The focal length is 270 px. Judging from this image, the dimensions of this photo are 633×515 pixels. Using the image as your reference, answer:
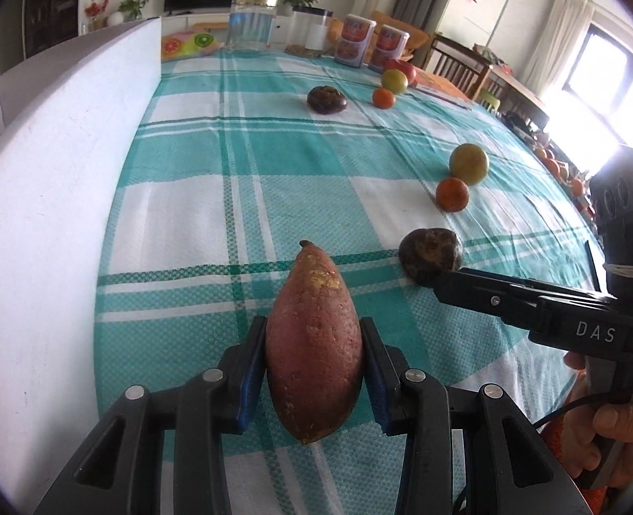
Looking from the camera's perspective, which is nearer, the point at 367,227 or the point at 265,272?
the point at 265,272

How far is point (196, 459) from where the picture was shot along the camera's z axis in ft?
0.14

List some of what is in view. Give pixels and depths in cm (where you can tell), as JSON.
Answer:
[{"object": "white board", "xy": [54, 183]}, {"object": "reddish sweet potato", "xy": [312, 350], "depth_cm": 8.6}]

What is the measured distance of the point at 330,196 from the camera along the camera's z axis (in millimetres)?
197

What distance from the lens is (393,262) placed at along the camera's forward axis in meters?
0.17

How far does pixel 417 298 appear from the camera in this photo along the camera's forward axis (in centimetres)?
16.1

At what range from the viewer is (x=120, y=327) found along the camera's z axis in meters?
0.11

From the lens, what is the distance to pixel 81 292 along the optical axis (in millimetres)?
94

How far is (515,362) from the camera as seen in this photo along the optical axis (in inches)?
5.83

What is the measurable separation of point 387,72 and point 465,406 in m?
0.50

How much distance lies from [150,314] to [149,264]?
3.1cm

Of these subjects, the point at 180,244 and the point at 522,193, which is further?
the point at 522,193

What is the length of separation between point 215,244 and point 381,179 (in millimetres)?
152

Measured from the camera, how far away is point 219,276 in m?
0.14

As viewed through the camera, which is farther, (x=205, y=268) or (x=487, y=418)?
(x=205, y=268)

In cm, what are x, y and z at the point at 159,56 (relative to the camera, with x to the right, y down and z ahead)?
(-20.3, -26.1, 23.1)

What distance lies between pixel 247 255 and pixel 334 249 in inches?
2.16

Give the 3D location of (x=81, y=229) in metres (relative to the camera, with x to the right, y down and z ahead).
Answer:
(-0.121, -0.014, 0.099)
